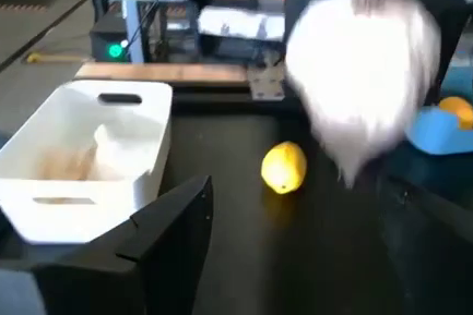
how far sideways is the white basket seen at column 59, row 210 from the tool tip
In inches, please.
Answer:
Left by 7.8 inches
How far forward, along the gripper's axis, is the white basket from the tips of the jaws? In inches, please.
Answer:
About 6.9 inches
in my own camera frame should I move up or down so I'm pointing straight at the white basket
Answer:
Down
